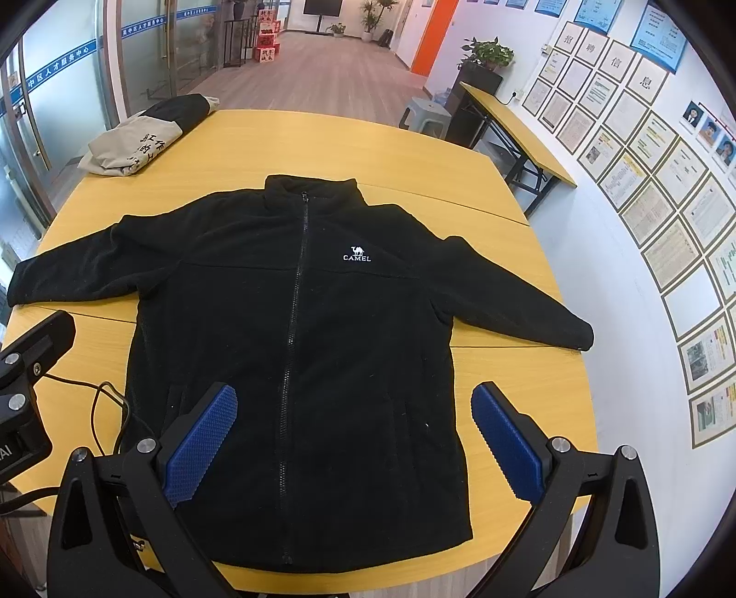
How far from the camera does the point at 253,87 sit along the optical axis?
2.48 m

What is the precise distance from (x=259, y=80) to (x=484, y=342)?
12.751 ft

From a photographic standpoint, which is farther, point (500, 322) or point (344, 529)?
point (500, 322)

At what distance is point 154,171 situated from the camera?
546 mm

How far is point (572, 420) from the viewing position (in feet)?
1.48

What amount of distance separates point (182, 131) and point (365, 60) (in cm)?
528.4

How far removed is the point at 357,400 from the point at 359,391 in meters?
0.01

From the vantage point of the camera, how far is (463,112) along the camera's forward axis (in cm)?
208.0

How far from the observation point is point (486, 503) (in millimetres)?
344

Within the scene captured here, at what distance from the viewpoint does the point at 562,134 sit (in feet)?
4.27

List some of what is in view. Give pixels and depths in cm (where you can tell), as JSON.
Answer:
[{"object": "yellow table", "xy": [322, 143], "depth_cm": 71.6}, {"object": "black fleece jacket", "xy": [313, 331], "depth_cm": 42.5}, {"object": "thin black cable", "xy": [94, 415]}]

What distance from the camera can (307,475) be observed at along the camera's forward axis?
12.68 inches

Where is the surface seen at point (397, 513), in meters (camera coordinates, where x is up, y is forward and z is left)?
(-0.293, 0.315, -0.060)

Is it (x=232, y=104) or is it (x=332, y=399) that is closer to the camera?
(x=332, y=399)

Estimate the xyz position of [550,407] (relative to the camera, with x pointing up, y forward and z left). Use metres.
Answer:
(-0.216, 0.456, -0.405)

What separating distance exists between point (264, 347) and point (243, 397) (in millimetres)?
80

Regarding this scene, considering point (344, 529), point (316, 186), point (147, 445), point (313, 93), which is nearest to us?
point (147, 445)

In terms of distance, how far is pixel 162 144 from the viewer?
559 millimetres
